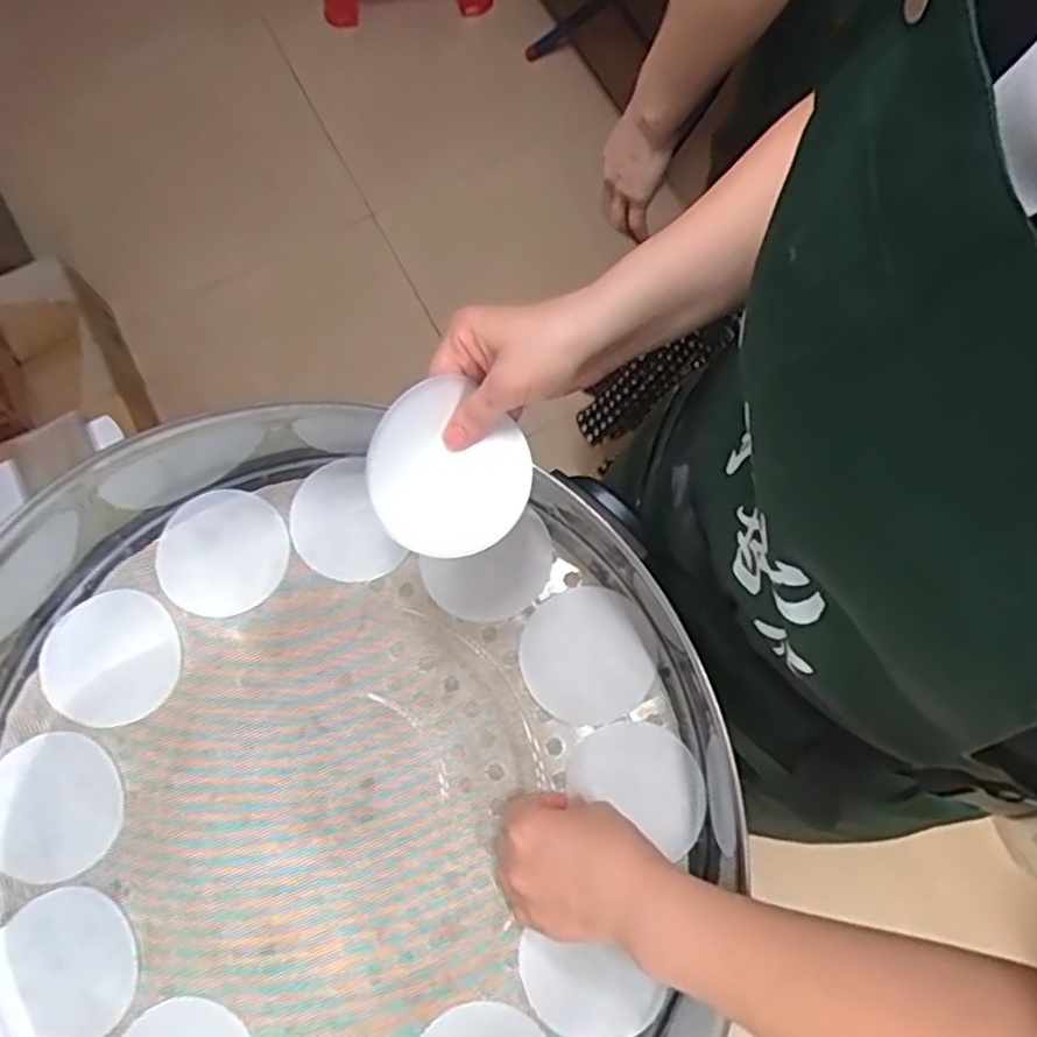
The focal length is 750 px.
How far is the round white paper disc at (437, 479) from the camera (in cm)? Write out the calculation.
Edges: (449, 374), (449, 559)
Actual span ≈ 10.6 cm
Span in pixels = 559 - 374 = 185 px
Distance from the camera = focal length × actual span / span in pixels = 750 × 10.6 / 185 = 43.0 cm
